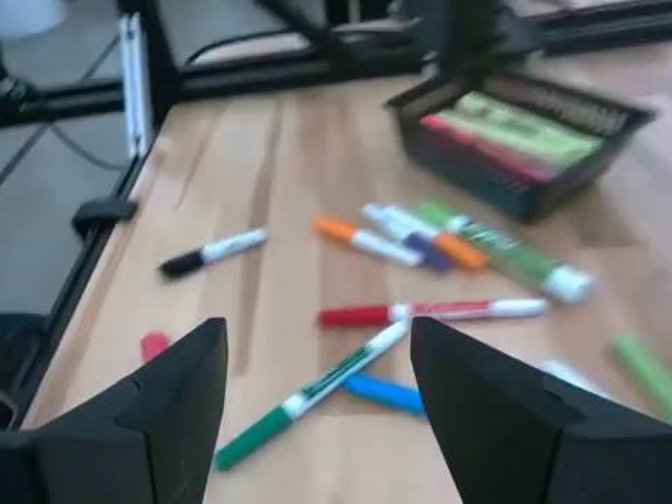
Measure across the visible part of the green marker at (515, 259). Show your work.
Actual size ≈ 11.4 cm
Edges: (422, 215), (586, 293)
Apparent size = √((586 − 422)² + (293 − 215)²) = 182 px
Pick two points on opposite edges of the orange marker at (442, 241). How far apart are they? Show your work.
Actual size ≈ 8.5 cm
Edges: (385, 207), (483, 266)
Apparent size = √((483 − 385)² + (266 − 207)²) = 114 px
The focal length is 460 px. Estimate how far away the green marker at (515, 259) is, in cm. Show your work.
Distance from the camera = focal length × actual size ÷ apparent size = 460 × 11.4 ÷ 182 = 28.8 cm
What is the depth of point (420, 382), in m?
0.099
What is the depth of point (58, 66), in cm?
305.5
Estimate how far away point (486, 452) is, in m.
0.075
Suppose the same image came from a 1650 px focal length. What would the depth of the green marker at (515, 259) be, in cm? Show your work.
Distance from the camera = focal length × actual size ÷ apparent size = 1650 × 11.4 ÷ 182 = 103.4 cm
